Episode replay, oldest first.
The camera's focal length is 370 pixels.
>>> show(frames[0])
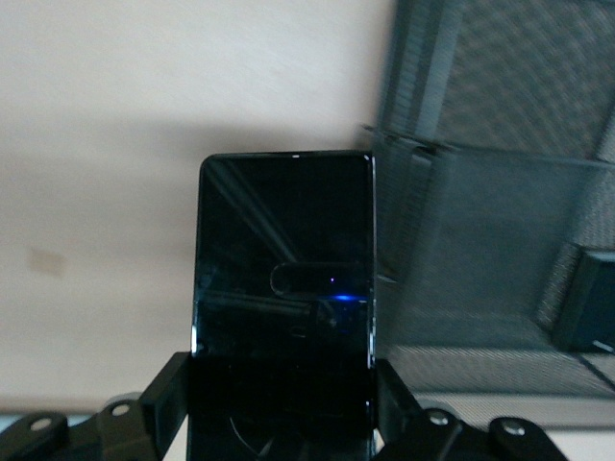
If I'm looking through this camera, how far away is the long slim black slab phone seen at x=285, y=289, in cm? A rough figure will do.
14
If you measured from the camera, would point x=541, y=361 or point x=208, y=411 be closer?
point x=208, y=411
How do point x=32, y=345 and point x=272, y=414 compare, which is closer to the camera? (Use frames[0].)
point x=272, y=414
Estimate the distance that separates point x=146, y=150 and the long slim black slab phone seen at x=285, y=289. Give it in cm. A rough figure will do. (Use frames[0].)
25
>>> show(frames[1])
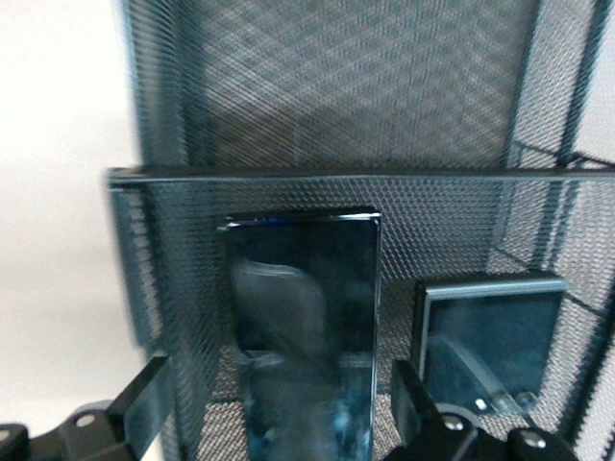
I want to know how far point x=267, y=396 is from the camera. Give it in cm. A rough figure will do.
21
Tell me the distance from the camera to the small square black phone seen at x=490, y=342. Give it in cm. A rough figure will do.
20
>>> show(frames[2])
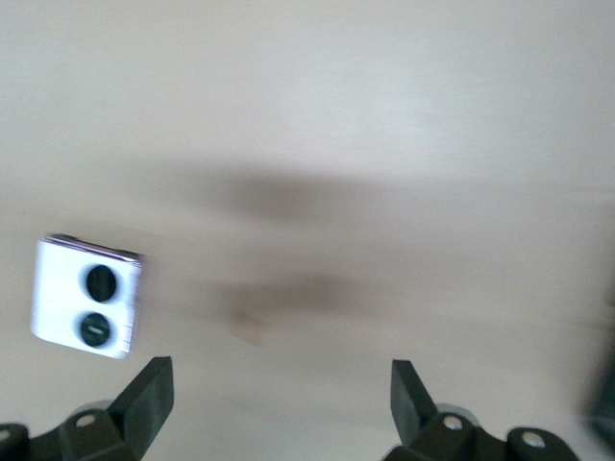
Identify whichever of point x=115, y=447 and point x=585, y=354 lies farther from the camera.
point x=585, y=354
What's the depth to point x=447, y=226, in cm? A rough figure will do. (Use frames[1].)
33
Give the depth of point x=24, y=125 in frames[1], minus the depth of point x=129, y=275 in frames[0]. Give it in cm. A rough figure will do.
-9
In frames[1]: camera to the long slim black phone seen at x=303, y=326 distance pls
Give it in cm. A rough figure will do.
19
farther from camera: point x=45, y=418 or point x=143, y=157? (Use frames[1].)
point x=45, y=418
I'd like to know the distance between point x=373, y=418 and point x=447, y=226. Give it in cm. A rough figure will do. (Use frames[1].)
18
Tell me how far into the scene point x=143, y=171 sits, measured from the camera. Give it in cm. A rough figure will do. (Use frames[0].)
33
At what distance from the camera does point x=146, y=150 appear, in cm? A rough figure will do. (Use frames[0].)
33
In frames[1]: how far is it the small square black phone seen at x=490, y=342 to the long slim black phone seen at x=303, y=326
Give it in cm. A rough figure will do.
10
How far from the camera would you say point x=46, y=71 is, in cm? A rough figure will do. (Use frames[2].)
27
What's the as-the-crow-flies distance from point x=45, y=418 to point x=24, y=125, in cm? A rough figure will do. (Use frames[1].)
28
